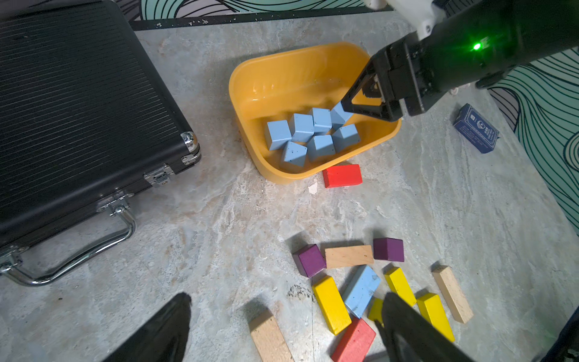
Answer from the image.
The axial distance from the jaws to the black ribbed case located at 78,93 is 6.3 in.
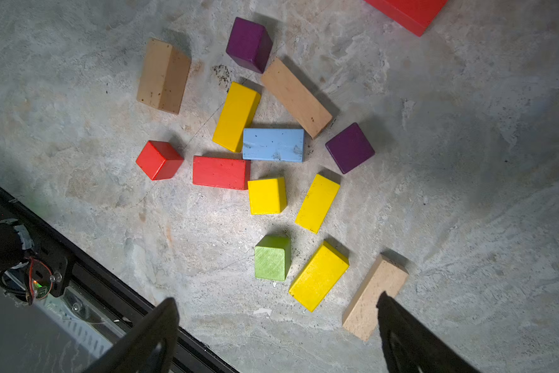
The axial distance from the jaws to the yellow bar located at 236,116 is 6.2 in.
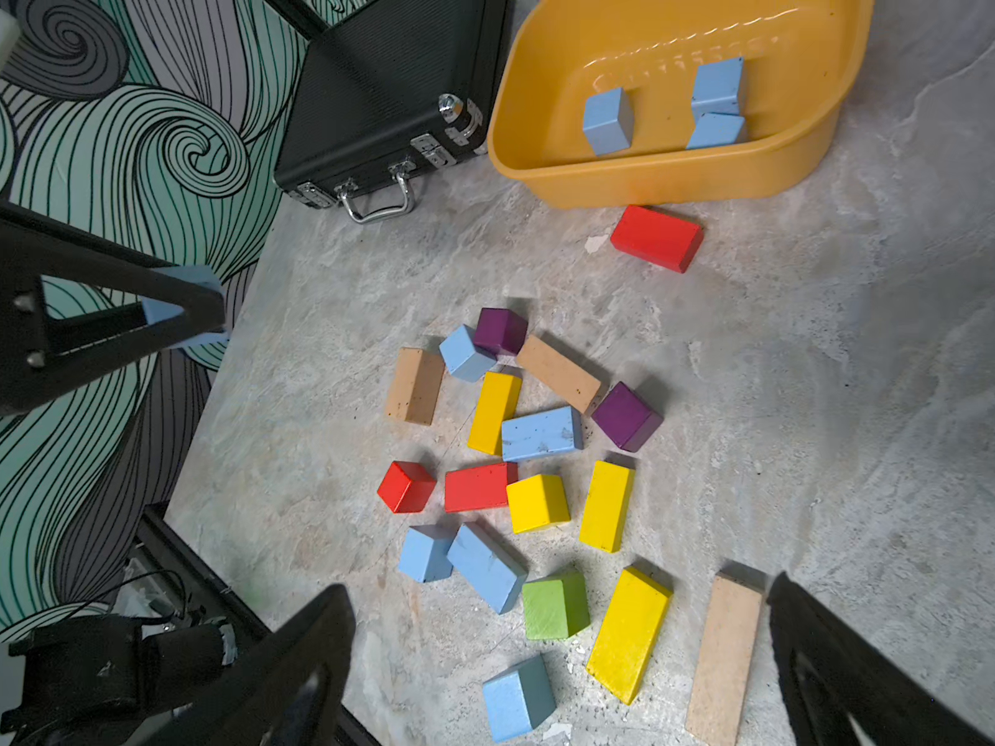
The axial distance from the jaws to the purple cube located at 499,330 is 9.6 in.
